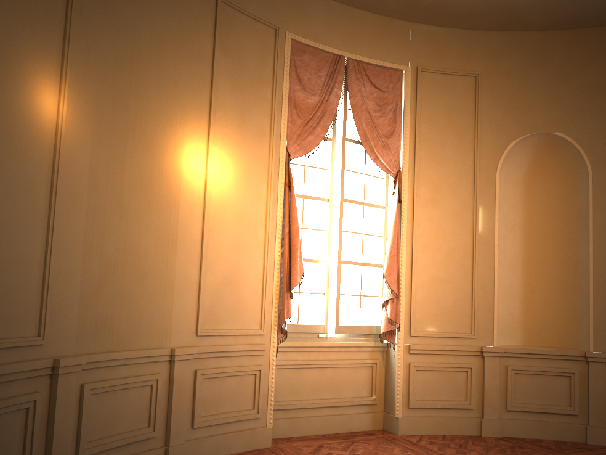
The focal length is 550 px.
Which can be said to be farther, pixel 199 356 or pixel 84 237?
pixel 199 356

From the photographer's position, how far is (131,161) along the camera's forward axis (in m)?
3.87

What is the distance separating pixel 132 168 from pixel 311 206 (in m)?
2.02

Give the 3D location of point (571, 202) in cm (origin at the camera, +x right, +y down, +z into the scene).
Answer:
(290, -27, 579)

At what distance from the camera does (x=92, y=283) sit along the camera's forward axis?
3.51 m

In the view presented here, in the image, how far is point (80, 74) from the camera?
11.4ft

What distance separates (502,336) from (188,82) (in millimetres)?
4052

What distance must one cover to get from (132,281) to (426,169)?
3228 mm

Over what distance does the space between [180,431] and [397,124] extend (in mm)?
3562

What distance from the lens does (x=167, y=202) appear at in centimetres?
414

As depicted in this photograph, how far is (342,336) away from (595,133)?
3336 mm

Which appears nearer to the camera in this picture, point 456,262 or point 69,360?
point 69,360

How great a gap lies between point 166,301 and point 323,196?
80.6 inches

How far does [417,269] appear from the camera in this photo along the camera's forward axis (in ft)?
18.1

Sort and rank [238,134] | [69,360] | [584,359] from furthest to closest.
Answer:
[584,359] > [238,134] > [69,360]

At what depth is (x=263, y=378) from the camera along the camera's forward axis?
4.73m

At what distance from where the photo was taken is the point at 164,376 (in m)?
4.03

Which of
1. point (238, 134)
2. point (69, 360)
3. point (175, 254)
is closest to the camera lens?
point (69, 360)

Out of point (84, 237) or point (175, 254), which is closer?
point (84, 237)

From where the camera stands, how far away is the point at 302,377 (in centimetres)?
520

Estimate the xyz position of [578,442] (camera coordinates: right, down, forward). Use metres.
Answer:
(2.70, 2.10, 5.12)

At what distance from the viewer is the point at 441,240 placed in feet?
18.3

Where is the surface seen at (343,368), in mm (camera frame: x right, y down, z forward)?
(409, 1415, 5392)
